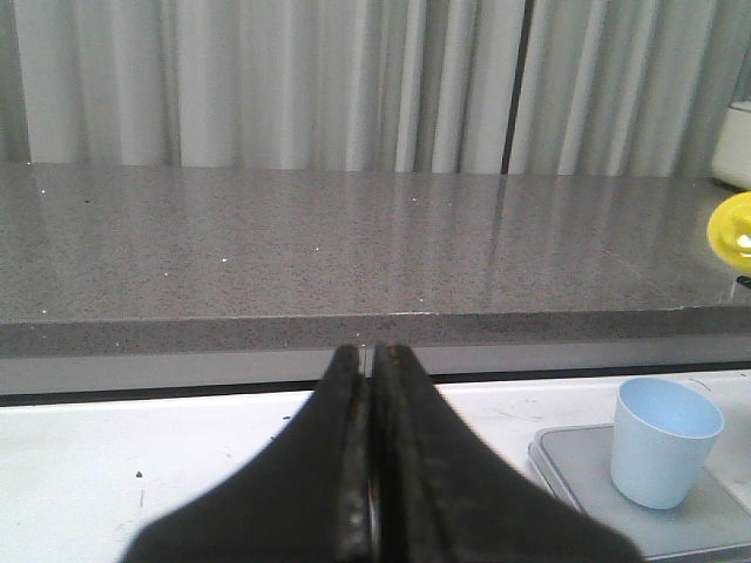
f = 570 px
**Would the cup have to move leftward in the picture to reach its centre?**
yes

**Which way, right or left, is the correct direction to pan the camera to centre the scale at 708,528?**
right

